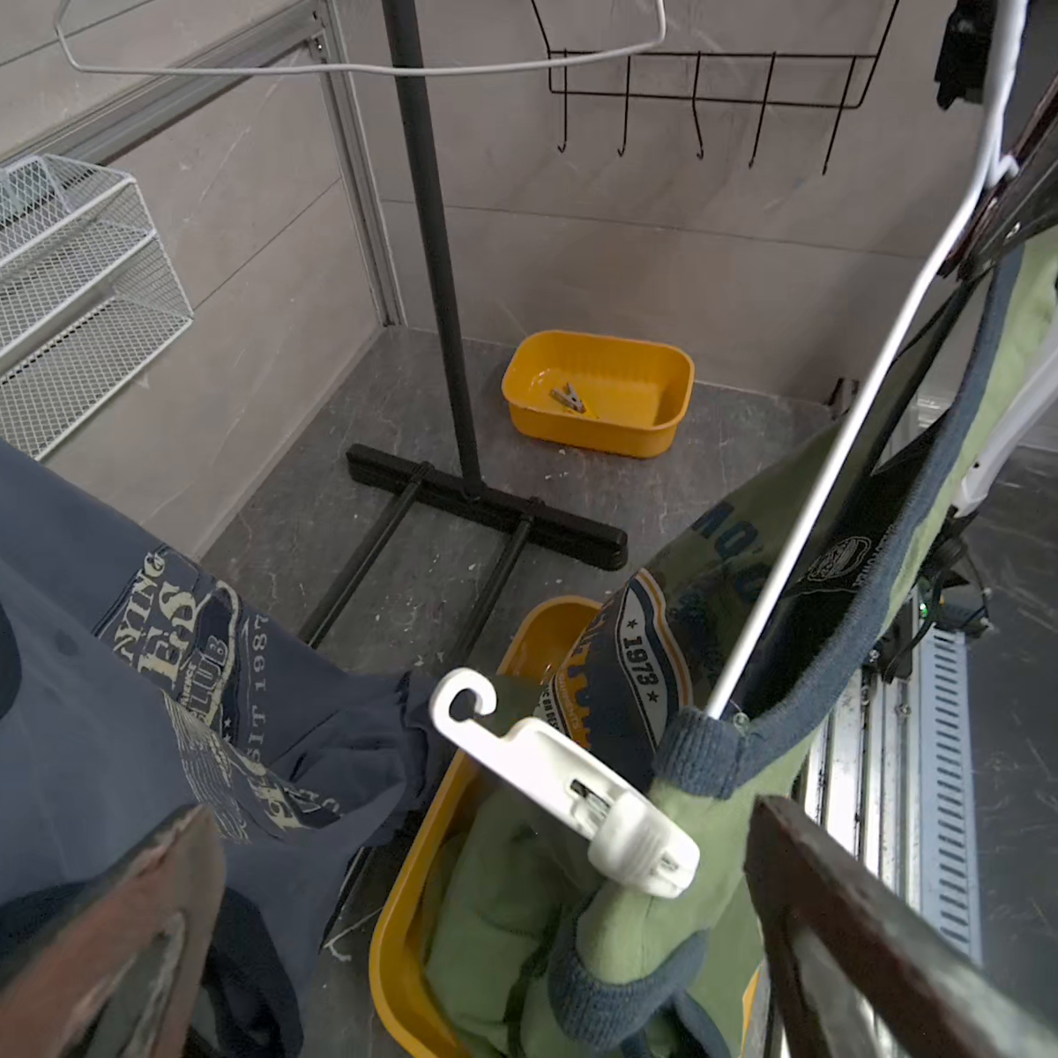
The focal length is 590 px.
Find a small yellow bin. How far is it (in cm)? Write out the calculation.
Position in the image: (631, 380)
Edges: (504, 375), (687, 407)
Size in the image = √((687 - 504)² + (407 - 375)²) = 186 px
Physical size ≈ 25.8 cm
Distance from the camera = focal length · physical size / size in the image = 590 · 25.8 / 186 = 81.8 cm
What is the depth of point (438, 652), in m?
0.645
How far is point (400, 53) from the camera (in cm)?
39.9
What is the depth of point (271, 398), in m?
0.860
